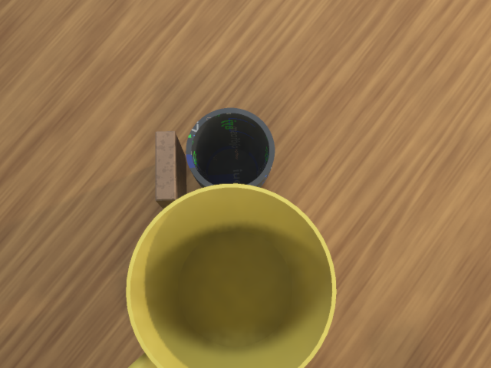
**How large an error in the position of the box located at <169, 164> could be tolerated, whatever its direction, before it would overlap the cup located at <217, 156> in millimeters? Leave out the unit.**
7

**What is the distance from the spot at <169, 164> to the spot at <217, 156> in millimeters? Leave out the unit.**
68

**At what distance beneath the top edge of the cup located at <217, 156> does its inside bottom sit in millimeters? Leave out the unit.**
60

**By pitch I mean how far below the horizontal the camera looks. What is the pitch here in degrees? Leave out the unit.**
78

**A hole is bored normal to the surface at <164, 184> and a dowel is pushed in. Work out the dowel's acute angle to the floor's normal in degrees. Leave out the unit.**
0

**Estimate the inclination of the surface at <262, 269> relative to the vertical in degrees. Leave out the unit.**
90

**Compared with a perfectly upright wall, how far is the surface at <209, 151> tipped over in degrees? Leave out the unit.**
10

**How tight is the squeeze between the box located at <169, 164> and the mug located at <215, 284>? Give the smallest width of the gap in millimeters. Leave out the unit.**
14

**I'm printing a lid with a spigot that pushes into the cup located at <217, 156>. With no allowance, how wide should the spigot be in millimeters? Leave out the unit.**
48

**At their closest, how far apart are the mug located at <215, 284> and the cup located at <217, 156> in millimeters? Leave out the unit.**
7

